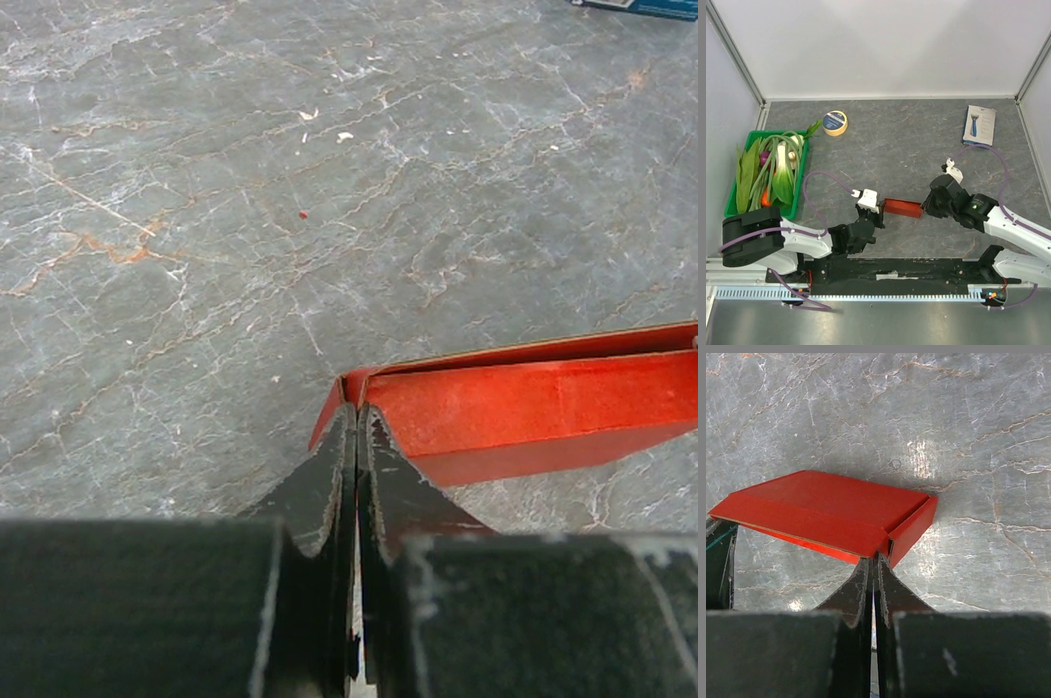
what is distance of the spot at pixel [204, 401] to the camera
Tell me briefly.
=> 0.233 meters or so.
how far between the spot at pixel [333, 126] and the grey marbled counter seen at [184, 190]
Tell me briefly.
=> 0.095 meters
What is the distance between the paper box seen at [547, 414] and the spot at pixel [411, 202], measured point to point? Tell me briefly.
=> Somewhere around 0.171 meters.
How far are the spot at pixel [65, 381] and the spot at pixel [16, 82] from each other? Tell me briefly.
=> Somewhere around 0.179 meters.
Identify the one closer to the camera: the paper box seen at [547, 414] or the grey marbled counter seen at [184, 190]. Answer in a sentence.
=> The paper box is the nearer one.
